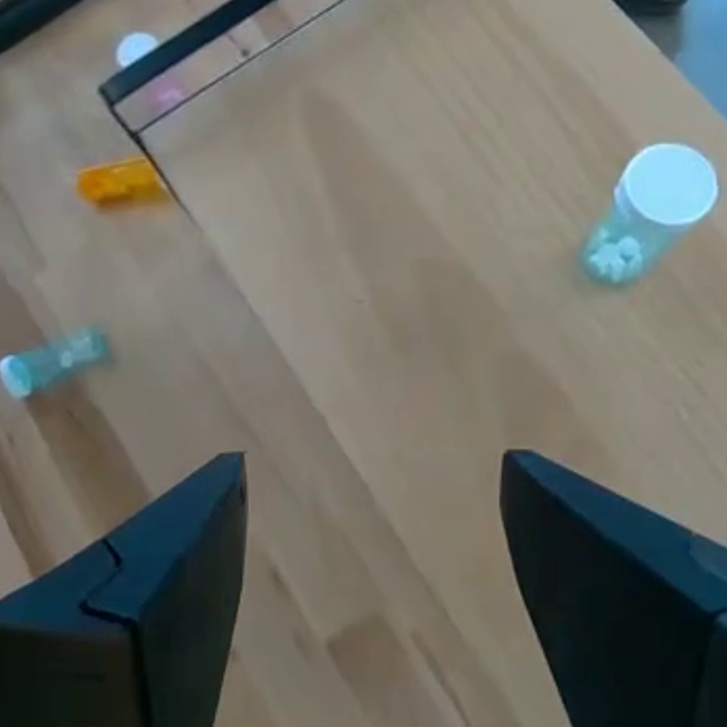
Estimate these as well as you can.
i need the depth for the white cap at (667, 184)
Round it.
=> 0.20 m
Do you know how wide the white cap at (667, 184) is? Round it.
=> 0.03 m
